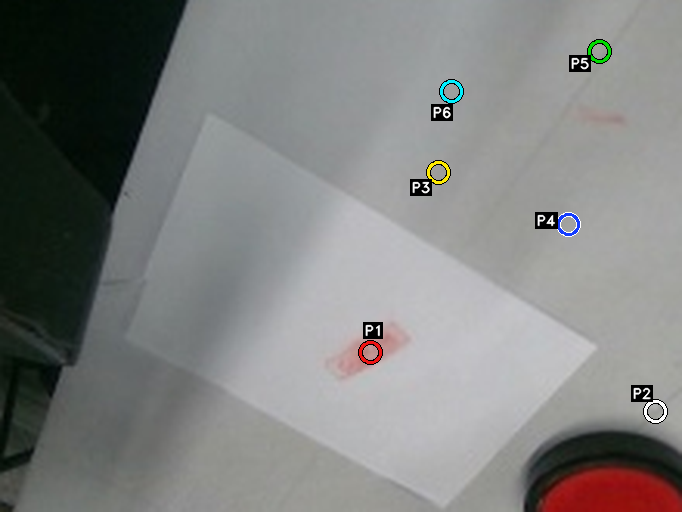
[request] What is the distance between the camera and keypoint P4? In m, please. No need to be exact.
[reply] Around 0.20 meters.
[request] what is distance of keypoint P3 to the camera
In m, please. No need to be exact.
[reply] 0.21 meters, roughly.
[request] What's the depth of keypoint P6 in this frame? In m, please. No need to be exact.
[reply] Maybe 0.19 meters.
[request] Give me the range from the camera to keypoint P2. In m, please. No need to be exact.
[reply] I'd say 0.22 meters.
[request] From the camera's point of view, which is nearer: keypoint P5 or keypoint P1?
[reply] I'd say keypoint P5.
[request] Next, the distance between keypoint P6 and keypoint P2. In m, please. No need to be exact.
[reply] ~0.13 meters
